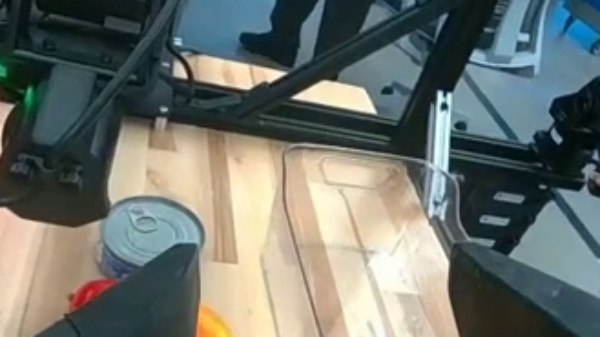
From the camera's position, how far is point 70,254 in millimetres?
477

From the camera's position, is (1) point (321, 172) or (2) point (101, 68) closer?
(2) point (101, 68)

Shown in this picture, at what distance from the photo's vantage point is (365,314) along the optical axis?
0.524 m

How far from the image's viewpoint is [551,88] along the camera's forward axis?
354.7 cm

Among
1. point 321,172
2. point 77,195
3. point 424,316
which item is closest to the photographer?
point 77,195

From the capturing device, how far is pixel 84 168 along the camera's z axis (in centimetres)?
31.0

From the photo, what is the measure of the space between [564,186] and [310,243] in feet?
1.460

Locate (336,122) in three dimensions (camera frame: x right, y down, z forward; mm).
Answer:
(46, -58, 758)

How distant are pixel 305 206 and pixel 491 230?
1.157 feet

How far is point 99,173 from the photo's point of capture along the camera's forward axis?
0.316m

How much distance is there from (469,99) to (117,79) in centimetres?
293.6

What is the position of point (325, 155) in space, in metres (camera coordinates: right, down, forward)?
(0.030, -0.016, 0.718)

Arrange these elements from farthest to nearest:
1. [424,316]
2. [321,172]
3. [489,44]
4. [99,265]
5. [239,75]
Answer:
[489,44] > [239,75] > [321,172] > [424,316] > [99,265]

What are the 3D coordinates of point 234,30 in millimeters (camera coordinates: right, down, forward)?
(-320, -670, 2845)

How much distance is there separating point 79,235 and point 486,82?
310.5 centimetres

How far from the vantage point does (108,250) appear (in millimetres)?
455

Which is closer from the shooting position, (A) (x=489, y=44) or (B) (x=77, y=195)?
(B) (x=77, y=195)

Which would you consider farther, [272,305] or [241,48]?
[241,48]

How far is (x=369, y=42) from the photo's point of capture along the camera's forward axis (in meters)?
0.663

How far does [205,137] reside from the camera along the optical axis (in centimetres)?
67.3

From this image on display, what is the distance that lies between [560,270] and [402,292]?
1890mm

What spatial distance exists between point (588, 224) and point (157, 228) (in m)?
2.474

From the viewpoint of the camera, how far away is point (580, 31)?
15.492 feet
